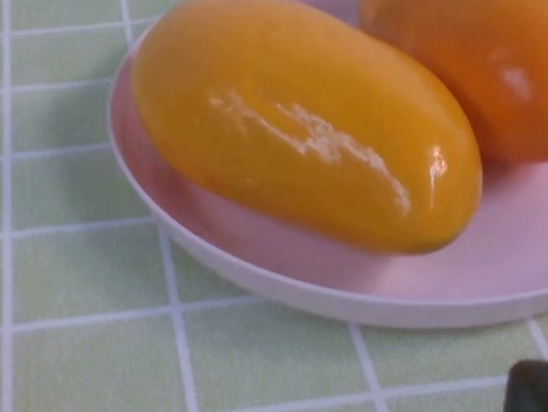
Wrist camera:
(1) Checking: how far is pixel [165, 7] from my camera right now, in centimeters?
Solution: 40.7 cm.
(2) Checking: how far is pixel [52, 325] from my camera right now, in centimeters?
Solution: 27.9 cm.
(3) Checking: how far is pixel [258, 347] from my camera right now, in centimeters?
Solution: 27.4 cm.
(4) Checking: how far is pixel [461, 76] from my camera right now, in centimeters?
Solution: 29.7 cm.
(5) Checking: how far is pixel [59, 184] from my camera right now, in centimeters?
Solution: 32.4 cm.
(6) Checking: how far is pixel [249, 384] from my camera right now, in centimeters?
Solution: 26.5 cm.
